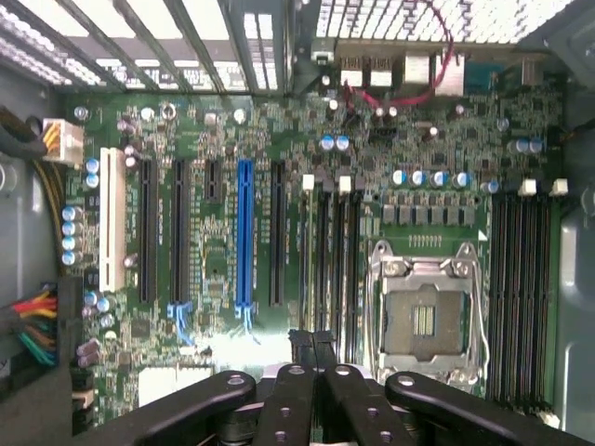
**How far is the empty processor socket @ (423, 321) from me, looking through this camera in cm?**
23.7

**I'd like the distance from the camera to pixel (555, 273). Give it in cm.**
24.2

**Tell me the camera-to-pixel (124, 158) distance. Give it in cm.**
22.8

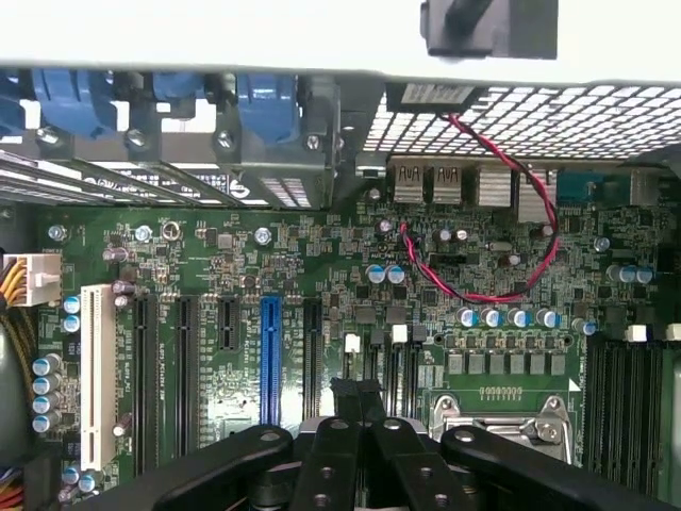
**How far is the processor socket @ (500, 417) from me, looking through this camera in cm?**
21.0

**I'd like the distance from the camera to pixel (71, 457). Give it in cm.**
20.5

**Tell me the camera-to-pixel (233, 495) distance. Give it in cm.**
8.9

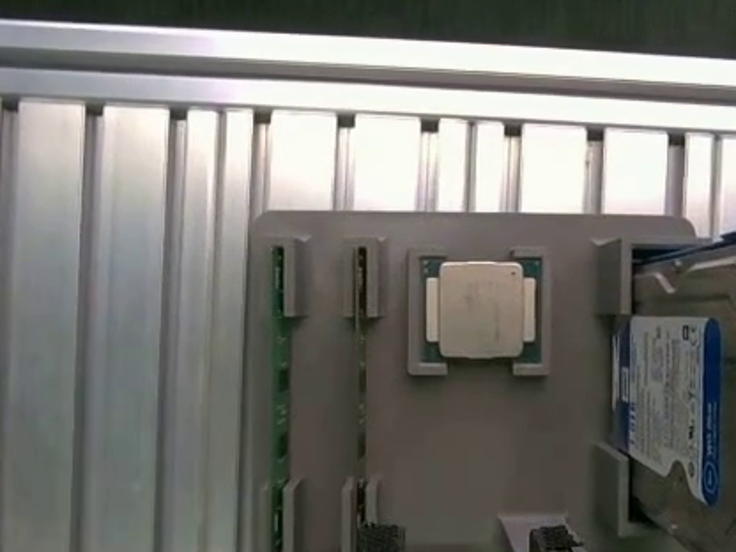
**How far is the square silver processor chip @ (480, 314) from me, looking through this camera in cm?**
30.9

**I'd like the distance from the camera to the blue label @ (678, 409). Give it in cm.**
23.2

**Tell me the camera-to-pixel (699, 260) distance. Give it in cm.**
22.1

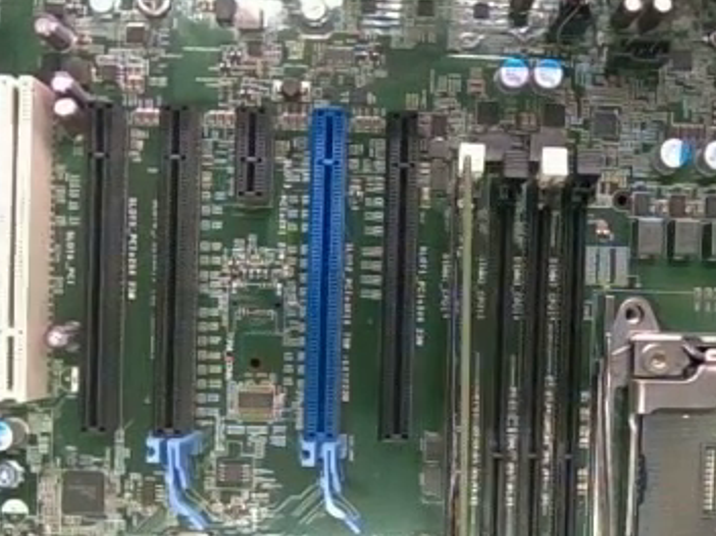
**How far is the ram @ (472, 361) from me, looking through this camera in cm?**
22.5

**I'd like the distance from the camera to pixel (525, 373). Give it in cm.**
22.4

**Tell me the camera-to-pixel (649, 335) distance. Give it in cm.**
22.1

